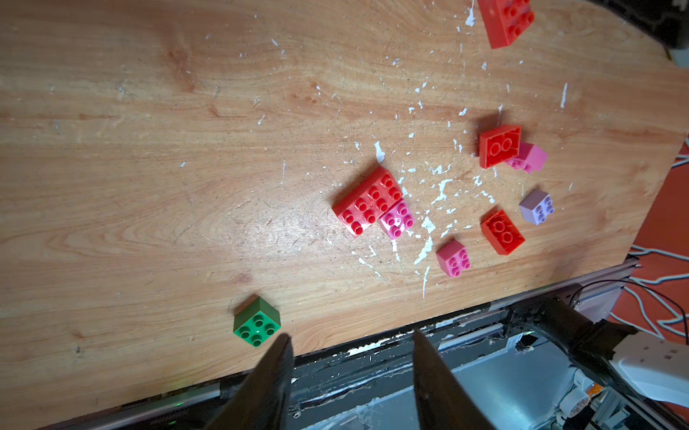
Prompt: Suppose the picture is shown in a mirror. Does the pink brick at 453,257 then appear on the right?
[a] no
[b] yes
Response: a

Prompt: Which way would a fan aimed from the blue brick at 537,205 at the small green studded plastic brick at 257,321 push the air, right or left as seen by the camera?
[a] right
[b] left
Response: b

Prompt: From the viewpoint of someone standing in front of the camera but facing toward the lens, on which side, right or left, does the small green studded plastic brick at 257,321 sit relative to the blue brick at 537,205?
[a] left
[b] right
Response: b

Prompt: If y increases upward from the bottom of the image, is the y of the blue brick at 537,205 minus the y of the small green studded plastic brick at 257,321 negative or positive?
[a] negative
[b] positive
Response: b

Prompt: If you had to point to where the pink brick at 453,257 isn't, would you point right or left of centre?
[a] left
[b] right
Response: a

